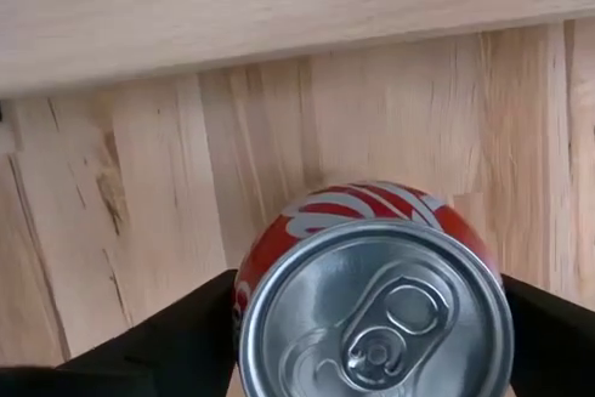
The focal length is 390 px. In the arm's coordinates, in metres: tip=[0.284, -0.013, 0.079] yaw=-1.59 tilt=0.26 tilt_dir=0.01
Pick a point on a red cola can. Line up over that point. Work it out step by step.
Red cola can: pixel (373, 318)
Where the gripper would land: (373, 285)
Gap right in the image ~ -0.003 m
Gap up in the image ~ 0.002 m
Image right, in the arm's axes = (cos(yaw), sin(yaw)) = (cos(-1.59), sin(-1.59)) = (-0.019, -1.000)
Image up, in the arm's axes = (-sin(yaw), cos(yaw)) = (1.000, -0.019)
Move = gap right * image right + gap up * image up = -0.003 * (-0.019, -1.000) + 0.002 * (1.000, -0.019) = (0.002, 0.003) m
Target = tip + move = (0.284, -0.013) + (0.002, 0.003) = (0.286, -0.010) m
Length of the move = sqrt(0.002**2 + 0.003**2) = 0.004 m
Lined up to begin with (within 0.02 m)? 0.004 < 0.02, so yes
